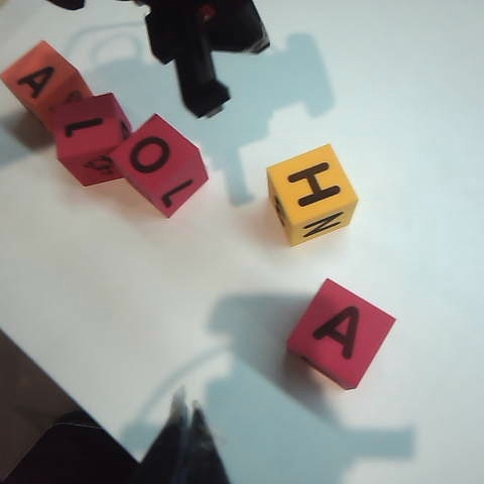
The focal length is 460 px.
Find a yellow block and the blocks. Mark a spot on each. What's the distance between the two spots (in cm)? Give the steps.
Yellow block: pixel (313, 194), depth ~ 32.5 cm
Blocks: pixel (145, 155), depth ~ 35.0 cm
Offset in the image plane ~ 12.7 cm
Depth offset = 35.0 - 32.5 = 2.5 cm
Total distance = sqrt(offset in the image plane**2 + depth offset**2) = sqrt(12.7**2 + 2.5**2) = 12.9 cm
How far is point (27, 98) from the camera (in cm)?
38.3
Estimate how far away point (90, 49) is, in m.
0.46
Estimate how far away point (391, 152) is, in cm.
38.3
